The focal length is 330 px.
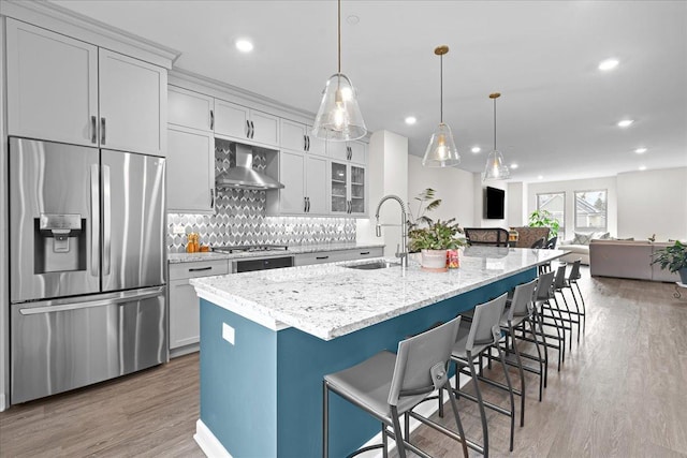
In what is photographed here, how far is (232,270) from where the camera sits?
3.29m

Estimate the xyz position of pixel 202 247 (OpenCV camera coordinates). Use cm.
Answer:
(-156, 20, 362)

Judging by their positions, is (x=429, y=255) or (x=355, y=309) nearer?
(x=355, y=309)

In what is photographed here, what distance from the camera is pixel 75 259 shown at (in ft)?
7.95

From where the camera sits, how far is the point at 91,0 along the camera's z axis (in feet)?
7.27

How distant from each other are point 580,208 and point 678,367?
9.87m

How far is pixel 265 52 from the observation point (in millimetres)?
2883

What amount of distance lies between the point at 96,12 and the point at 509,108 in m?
4.39

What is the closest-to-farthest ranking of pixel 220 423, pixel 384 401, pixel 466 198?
pixel 384 401, pixel 220 423, pixel 466 198

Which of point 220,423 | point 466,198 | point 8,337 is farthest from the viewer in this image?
point 466,198

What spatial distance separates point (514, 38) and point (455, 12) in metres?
0.67

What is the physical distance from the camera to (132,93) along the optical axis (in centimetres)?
271

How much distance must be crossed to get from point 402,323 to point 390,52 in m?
2.31

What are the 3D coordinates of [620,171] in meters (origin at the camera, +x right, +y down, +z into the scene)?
(7.91, -1.65, 9.34)

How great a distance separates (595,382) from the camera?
8.35 feet

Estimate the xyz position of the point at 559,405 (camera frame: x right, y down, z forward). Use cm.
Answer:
(146, 120, 221)

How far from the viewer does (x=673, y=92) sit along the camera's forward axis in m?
3.77

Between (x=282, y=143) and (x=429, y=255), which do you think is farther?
(x=282, y=143)

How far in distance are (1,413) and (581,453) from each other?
3539 mm

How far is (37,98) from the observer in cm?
228

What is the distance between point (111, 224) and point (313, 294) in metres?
2.01

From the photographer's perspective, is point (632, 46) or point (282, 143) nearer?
point (632, 46)

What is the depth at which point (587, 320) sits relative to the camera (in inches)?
164
